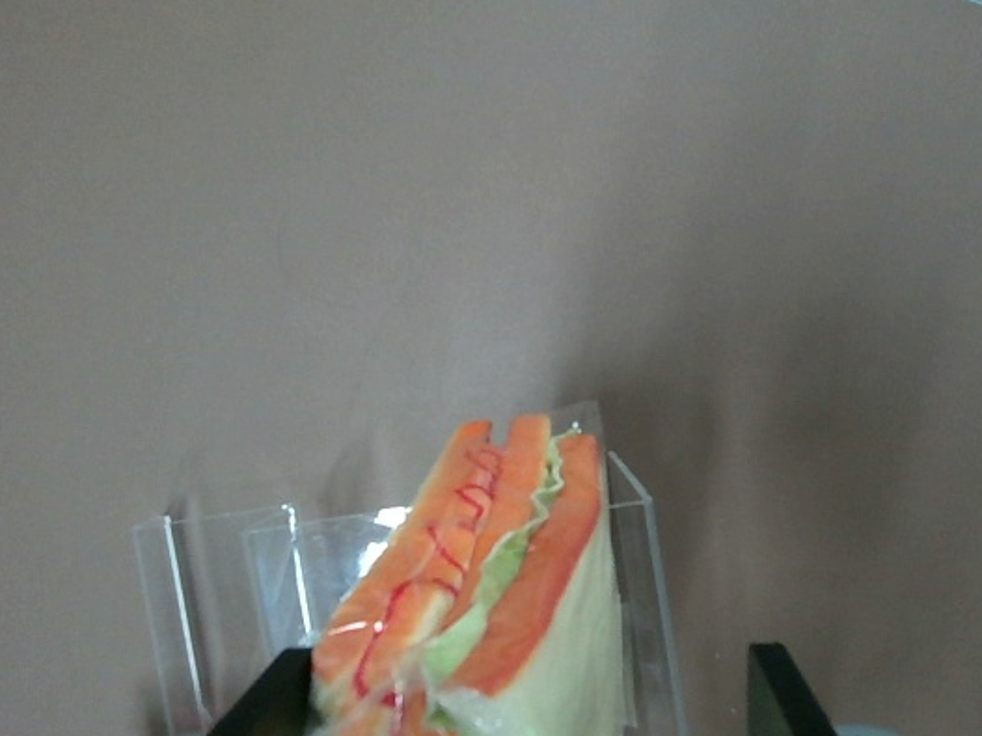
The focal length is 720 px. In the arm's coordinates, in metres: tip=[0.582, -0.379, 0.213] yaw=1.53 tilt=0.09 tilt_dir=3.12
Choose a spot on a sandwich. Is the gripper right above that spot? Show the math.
Sandwich: pixel (479, 649)
Where the gripper would land: (544, 651)
Error right in the picture ≈ -0.010 m
Error up in the picture ≈ 0.009 m
Picture right, in the arm's axes = (cos(yaw), sin(yaw)) = (cos(1.53), sin(1.53)) = (0.041, 0.999)
Picture up, in the arm's axes = (-sin(yaw), cos(yaw)) = (-0.999, 0.041)
Move = error right × picture right + error up × picture up = -0.010 × (0.041, 0.999) + 0.009 × (-0.999, 0.041) = (-0.009, -0.010) m
New position = tip + move = (0.582, -0.379) + (-0.009, -0.010) = (0.573, -0.389) m
Length of the move = √((-0.009)² + (-0.010)²) = 0.013 m
Lined up (within 0.02 m)? 0.013 < 0.02, so yes
